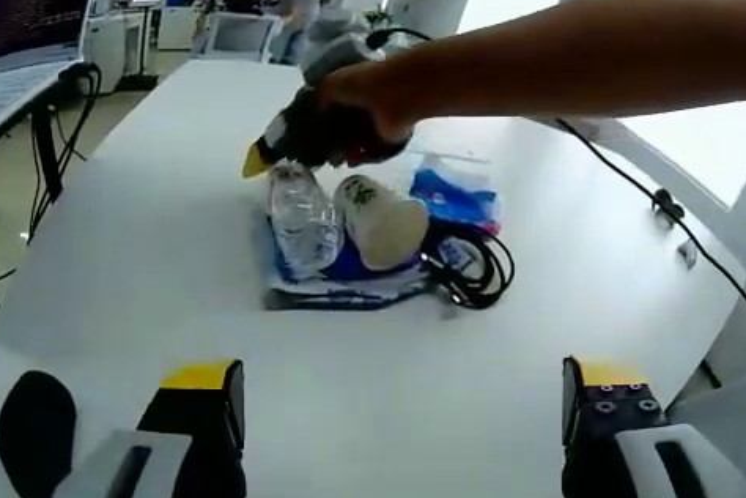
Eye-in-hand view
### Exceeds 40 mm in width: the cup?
Yes.

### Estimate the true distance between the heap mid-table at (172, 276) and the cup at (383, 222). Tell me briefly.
approx 191 mm

